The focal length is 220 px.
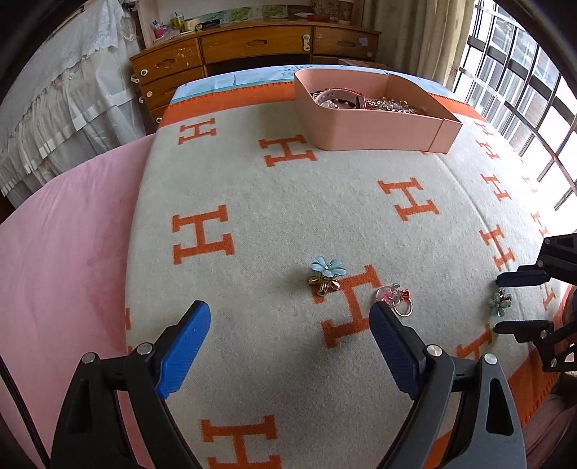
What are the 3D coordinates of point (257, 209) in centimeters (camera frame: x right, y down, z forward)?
(-2.2, -2.6, 16.3)

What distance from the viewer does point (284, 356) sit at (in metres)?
0.115

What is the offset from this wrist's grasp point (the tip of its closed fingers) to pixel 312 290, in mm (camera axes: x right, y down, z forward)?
(16, -7, 4)

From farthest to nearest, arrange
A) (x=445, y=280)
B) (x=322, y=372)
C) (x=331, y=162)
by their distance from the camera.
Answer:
(x=331, y=162) → (x=445, y=280) → (x=322, y=372)

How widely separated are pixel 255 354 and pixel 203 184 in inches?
5.57

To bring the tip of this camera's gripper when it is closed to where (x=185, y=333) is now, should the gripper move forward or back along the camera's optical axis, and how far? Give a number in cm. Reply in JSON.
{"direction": "back", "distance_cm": 4.6}

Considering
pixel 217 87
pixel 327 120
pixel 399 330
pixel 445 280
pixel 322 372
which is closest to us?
pixel 399 330

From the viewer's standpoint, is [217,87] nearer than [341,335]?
No

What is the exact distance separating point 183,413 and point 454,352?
18.3 centimetres

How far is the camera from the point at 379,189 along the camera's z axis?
173 millimetres

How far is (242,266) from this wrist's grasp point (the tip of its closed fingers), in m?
0.037

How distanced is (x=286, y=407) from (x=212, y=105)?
34.0 cm

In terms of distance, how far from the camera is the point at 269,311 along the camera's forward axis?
0.421ft

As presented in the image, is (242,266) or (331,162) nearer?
(242,266)

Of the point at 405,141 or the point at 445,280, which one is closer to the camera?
the point at 445,280

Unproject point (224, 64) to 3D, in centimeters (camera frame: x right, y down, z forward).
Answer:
(-29.3, -84.3, 75.1)

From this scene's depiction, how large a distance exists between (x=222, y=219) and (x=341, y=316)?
4.23 inches

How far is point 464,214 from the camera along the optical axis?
0.531 feet

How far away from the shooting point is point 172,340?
7.6 cm

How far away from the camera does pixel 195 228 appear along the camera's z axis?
15.6 cm

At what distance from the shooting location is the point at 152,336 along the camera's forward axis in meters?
0.118

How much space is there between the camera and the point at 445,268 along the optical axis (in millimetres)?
138

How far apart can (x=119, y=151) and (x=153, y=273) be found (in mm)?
514

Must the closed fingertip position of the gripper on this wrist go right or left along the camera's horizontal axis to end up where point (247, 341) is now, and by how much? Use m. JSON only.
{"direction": "left", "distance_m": 0.023}

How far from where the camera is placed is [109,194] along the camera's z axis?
34.9 cm

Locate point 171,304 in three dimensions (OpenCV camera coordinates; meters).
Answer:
(-0.077, 0.040, 0.129)

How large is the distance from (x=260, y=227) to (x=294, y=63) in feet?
3.529
